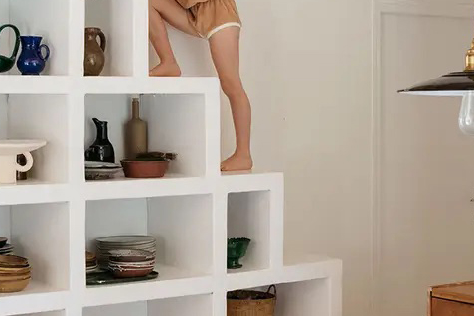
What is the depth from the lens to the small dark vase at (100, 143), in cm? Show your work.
Opposite edges: (100, 119), (100, 163)
Physical span parallel to the image plane ≈ 17.7 cm
Span in the image = 163 − 119 = 44 px
Focal length ≈ 1170 px
Depth = focal length × physical span / span in the image = 1170 × 17.7 / 44 = 470.7 cm
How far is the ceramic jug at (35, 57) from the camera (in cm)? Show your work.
Opposite edges: (32, 35), (32, 75)
Physical span parallel to the image plane ≈ 14.9 cm
Span in the image = 75 − 35 = 40 px
Depth = focal length × physical span / span in the image = 1170 × 14.9 / 40 = 435.8 cm
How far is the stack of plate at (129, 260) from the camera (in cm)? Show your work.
Opposite edges: (96, 258), (156, 258)
Physical span parallel to the image plane ≈ 23.5 cm
Span in the image = 156 − 96 = 60 px
Depth = focal length × physical span / span in the image = 1170 × 23.5 / 60 = 458.2 cm
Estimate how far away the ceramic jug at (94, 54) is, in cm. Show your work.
Opposite edges: (95, 27), (94, 76)
Physical span parallel to the image plane ≈ 19.0 cm
Span in the image = √((95 − 94)² + (76 − 27)²) = 49 px
Depth = focal length × physical span / span in the image = 1170 × 19.0 / 49 = 453.7 cm
